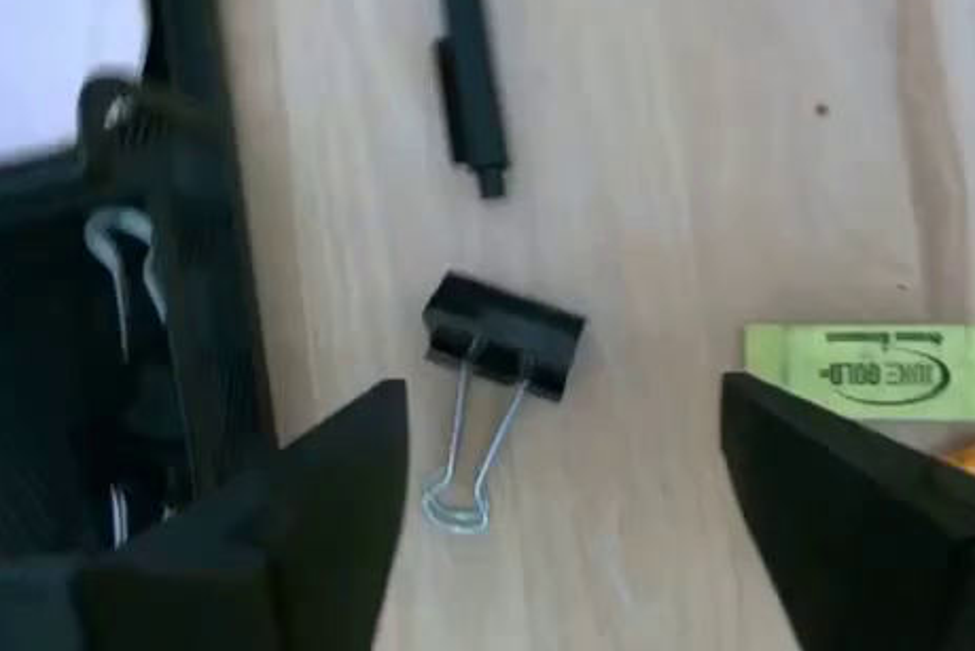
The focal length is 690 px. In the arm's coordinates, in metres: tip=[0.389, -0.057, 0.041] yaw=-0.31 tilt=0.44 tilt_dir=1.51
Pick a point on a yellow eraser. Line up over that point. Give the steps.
Yellow eraser: at (876, 372)
Going straight down, the gripper lands at: (563, 380)
Error right in the picture: about 0.062 m
Error up in the picture: about 0.002 m
Picture right, in the arm's axes = (cos(yaw), sin(yaw)) = (cos(-0.31), sin(-0.31)) = (0.952, -0.305)
Picture up, in the arm's axes = (-sin(yaw), cos(yaw)) = (0.305, 0.952)
Move = error right * picture right + error up * picture up = 0.062 * (0.952, -0.305) + 0.002 * (0.305, 0.952) = (0.060, -0.017) m
Goal = tip + move = (0.389, -0.057) + (0.060, -0.017) = (0.449, -0.074) m
Distance to move = sqrt(0.060^2 + (-0.017)^2) = 0.062 m
Already lined up (within 0.02 m)? 0.062 >= 0.02, so no
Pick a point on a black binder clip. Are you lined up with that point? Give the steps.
Black binder clip: at (501, 340)
Going straight down, the gripper lands at: (563, 380)
Error right in the picture: about -0.013 m
Error up in the picture: about 0.008 m
Picture right, in the arm's axes = (cos(yaw), sin(yaw)) = (cos(-0.31), sin(-0.31)) = (0.952, -0.305)
Picture up, in the arm's axes = (-sin(yaw), cos(yaw)) = (0.305, 0.952)
Move = error right * picture right + error up * picture up = -0.013 * (0.952, -0.305) + 0.008 * (0.305, 0.952) = (-0.010, 0.012) m
Goal = tip + move = (0.389, -0.057) + (-0.010, 0.012) = (0.379, -0.045) m
Distance to move = sqrt((-0.010)^2 + 0.012^2) = 0.016 m
Lined up (within 0.02 m)? 0.016 < 0.02, so yes
